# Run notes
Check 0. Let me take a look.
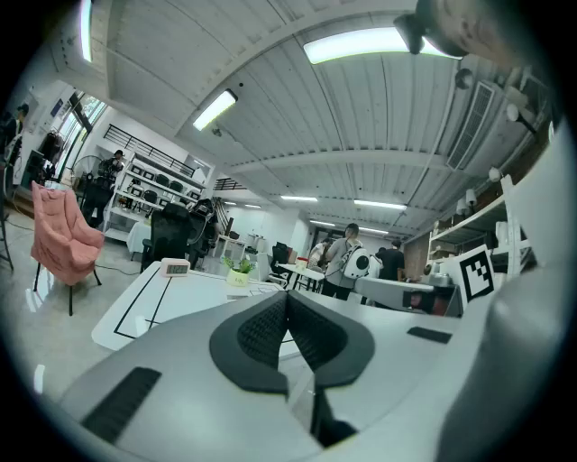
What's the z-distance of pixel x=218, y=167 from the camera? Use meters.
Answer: 3.56
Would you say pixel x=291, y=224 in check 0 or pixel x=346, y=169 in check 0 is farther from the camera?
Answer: pixel x=291, y=224 in check 0
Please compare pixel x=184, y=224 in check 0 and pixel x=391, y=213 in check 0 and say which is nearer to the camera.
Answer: pixel x=184, y=224 in check 0
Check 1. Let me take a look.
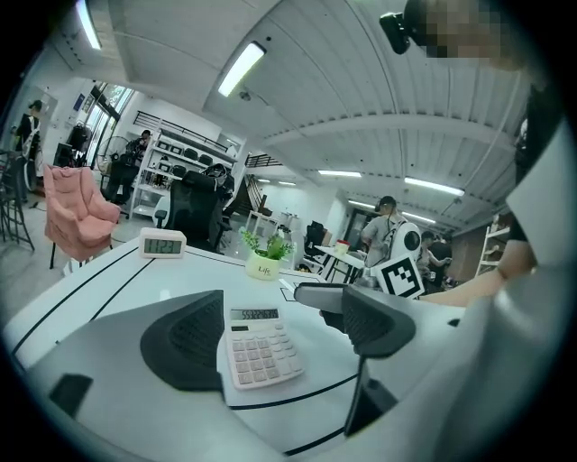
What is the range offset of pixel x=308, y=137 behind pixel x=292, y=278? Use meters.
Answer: 2.25
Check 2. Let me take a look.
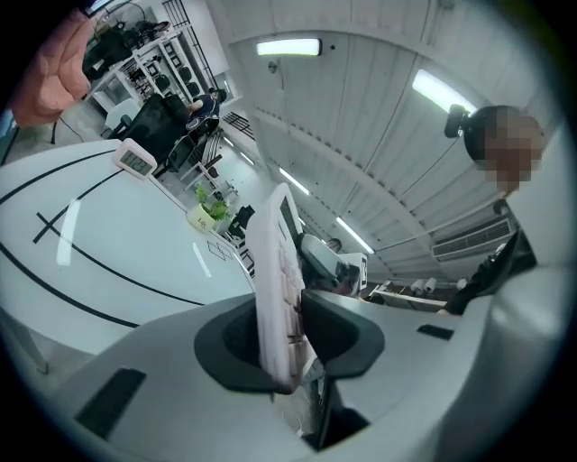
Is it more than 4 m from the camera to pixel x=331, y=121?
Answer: no
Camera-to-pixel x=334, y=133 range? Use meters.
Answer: 1.99
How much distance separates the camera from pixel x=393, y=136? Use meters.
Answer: 1.28
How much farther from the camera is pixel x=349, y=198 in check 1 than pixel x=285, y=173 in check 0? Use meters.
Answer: 1.04
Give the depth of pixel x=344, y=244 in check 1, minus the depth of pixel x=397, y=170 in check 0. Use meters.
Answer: -0.28
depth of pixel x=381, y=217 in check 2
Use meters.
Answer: 2.54
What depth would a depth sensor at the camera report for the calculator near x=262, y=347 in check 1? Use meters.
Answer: 0.20
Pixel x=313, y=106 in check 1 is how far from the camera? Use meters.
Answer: 1.81
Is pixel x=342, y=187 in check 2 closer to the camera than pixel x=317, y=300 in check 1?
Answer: no
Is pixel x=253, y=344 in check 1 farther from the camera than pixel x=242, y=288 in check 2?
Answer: no
